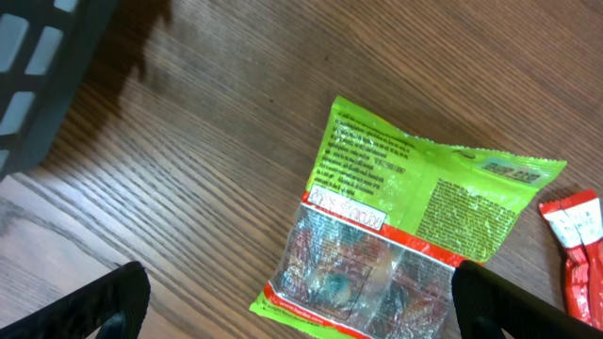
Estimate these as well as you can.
### Relative to my gripper, is the packet located at (413,203) on the left or the right?
right

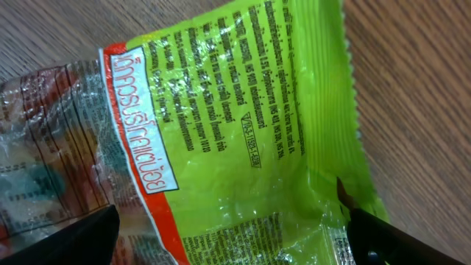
### Relative to my gripper, is the packet located at (190,129) on the left or the right?
left

